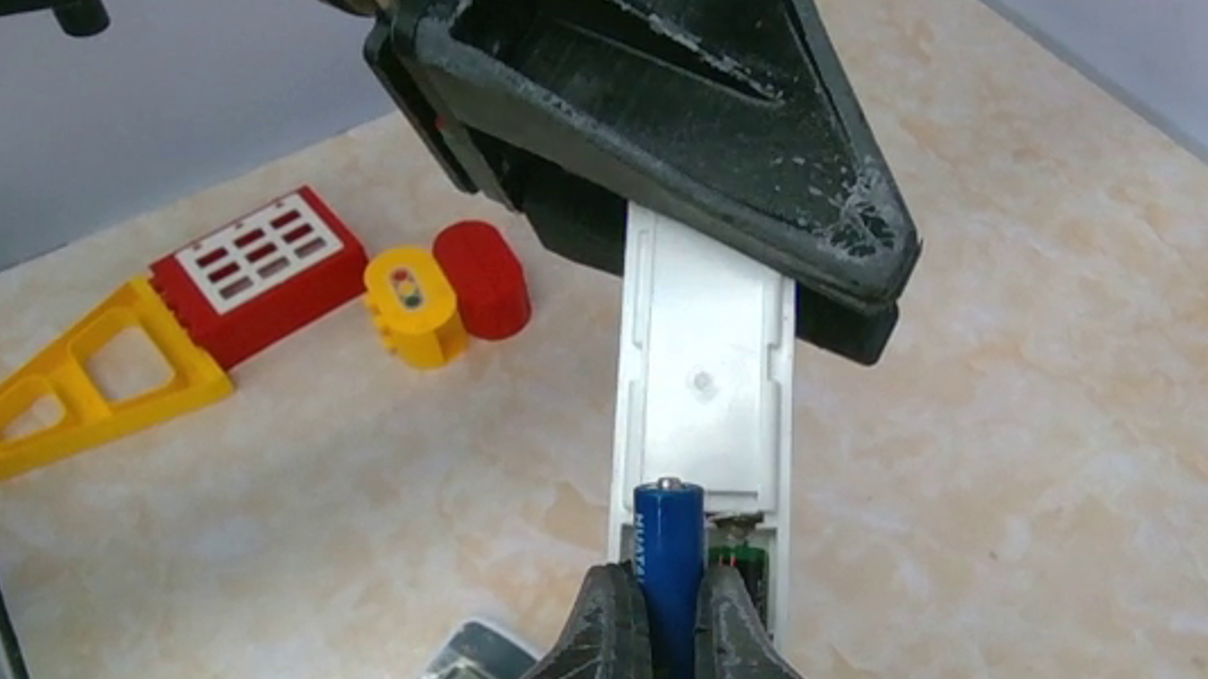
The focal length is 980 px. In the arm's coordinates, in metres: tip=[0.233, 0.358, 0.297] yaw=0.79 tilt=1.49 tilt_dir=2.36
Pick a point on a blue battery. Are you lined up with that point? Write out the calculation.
Blue battery: pixel (670, 526)
Where the gripper would land if lowered vertically: (675, 589)
Gap right in the picture: about 0.000 m
Gap up in the picture: about 0.003 m
Picture right, in the arm's axes = (cos(yaw), sin(yaw)) = (cos(0.79), sin(0.79)) = (0.704, 0.710)
Picture up, in the arm's axes = (-sin(yaw), cos(yaw)) = (-0.710, 0.704)
Move = gap right * picture right + gap up * picture up = 0.000 * (0.704, 0.710) + 0.003 * (-0.710, 0.704) = (-0.002, 0.002) m
New position = tip + move = (0.233, 0.358) + (-0.002, 0.002) = (0.231, 0.360) m
Distance to move = sqrt((-0.002)^2 + 0.002^2) = 0.003 m
Lined up (within 0.02 m)? 0.003 < 0.02, so yes
